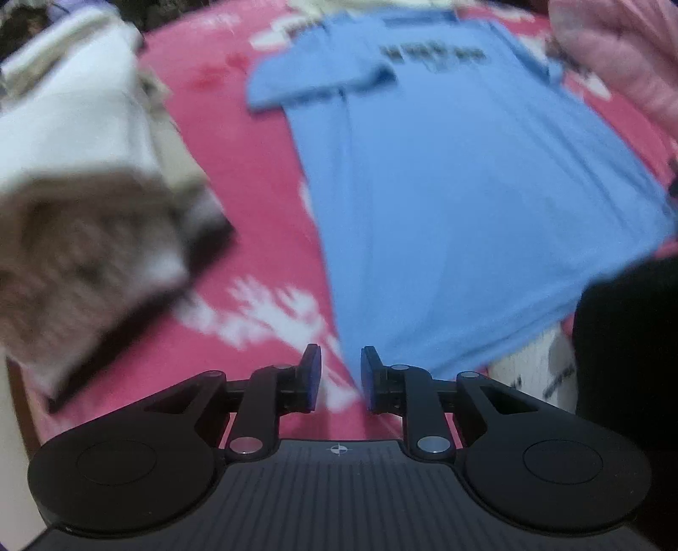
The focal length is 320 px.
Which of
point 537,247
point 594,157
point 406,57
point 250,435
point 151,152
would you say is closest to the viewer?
point 250,435

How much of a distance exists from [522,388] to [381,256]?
0.134 meters

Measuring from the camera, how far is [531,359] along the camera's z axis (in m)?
0.185

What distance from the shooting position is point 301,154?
25.8 centimetres

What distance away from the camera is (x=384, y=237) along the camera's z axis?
8.63 inches

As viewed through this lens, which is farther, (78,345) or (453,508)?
(78,345)

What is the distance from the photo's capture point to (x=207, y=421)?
0.237 feet

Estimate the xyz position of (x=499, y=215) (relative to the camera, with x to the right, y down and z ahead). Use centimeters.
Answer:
(12.4, -5.0, 22.5)

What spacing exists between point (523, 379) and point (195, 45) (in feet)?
2.252

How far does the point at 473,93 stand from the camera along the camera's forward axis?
0.962 feet

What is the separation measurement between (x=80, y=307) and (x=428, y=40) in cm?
51.6

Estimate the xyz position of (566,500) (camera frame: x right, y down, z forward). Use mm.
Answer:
(42, 41, 36)

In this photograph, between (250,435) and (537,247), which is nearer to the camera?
(250,435)

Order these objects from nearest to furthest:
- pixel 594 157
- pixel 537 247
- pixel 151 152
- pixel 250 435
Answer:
pixel 250 435
pixel 151 152
pixel 537 247
pixel 594 157

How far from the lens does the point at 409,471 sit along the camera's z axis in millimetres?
54

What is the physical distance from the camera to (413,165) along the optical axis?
24.6 centimetres

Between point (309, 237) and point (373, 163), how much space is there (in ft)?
0.280

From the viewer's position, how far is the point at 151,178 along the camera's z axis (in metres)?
0.141

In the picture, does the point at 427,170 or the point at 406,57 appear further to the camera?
the point at 406,57

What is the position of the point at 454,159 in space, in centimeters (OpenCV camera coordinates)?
(9.7, -10.3, 24.8)

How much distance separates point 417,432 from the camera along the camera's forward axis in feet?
0.216

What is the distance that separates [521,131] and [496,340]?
227 mm

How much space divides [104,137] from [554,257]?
306 mm
